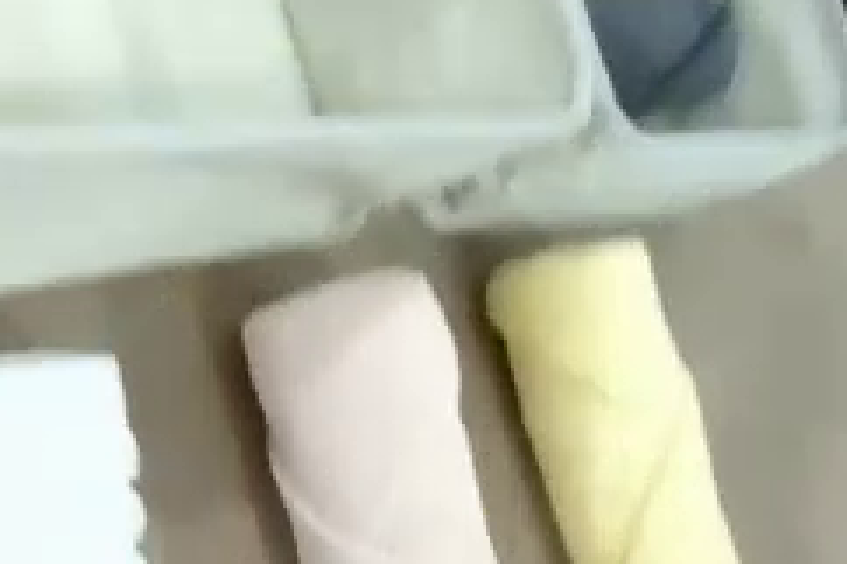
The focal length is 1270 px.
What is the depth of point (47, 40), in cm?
44.1
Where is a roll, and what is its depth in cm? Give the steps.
Location: (607, 390)
Endpoints: (551, 506), (707, 456)
Span in pixels = √((707 − 551)² + (506 − 456)²) = 164 px
Real span ≈ 7.6 cm
Distance from the camera = focal length × real span ÷ span in pixels = 1270 × 7.6 ÷ 164 = 58.9 cm
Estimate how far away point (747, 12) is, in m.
0.710
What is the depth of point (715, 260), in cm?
75.8
